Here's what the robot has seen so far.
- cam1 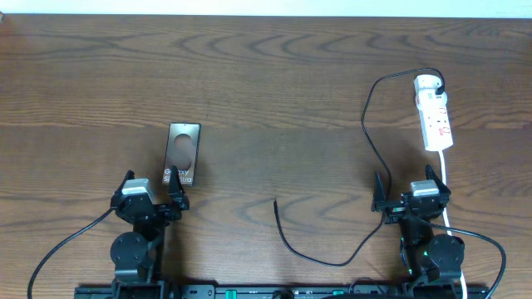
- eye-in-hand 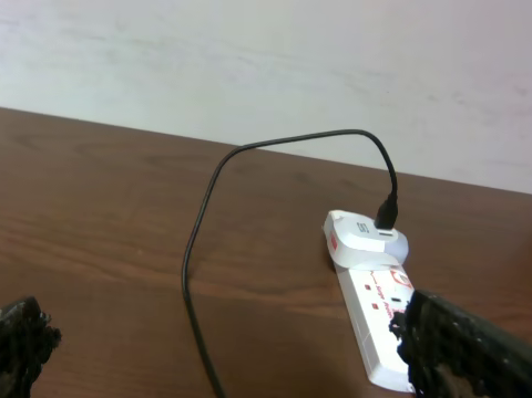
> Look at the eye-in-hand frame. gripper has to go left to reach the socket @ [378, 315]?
No
